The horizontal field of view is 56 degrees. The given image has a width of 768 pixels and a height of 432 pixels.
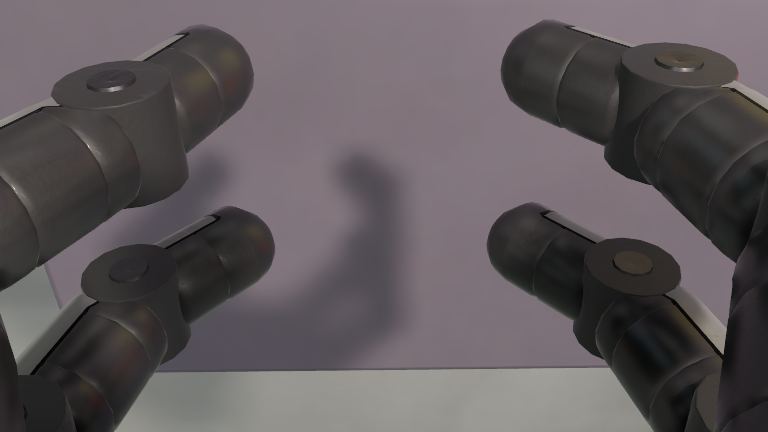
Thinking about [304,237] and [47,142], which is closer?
[47,142]

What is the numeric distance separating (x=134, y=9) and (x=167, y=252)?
193 millimetres

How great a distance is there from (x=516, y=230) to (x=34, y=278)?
4.489 feet

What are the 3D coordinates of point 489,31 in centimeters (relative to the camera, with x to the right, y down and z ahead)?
(4.3, -7.5, 29.6)

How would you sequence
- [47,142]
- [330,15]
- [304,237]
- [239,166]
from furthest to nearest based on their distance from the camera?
[304,237] → [239,166] → [330,15] → [47,142]

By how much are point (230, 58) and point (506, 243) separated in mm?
60

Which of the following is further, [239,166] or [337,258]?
[337,258]

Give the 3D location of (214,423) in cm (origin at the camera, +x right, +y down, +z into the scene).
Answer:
(-36.3, 44.4, 156.1)

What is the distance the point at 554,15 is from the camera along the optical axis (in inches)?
11.50

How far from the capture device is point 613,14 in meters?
0.292

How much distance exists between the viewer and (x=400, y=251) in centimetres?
36.0

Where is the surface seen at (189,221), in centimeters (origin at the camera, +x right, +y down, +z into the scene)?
(-9.3, 0.3, 35.0)

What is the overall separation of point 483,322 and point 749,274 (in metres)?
0.320

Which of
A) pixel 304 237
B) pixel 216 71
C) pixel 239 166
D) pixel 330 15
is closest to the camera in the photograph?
pixel 216 71

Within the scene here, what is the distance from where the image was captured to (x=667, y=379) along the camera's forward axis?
10.8 centimetres

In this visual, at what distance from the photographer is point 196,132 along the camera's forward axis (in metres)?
0.110

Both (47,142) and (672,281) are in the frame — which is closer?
(47,142)

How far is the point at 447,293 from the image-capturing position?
376 mm

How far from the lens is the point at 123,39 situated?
0.976ft

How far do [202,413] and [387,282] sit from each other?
1.291 m

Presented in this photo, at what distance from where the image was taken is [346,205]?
13.56 inches

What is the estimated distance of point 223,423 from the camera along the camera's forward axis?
156.1 cm

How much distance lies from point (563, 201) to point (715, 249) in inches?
3.31
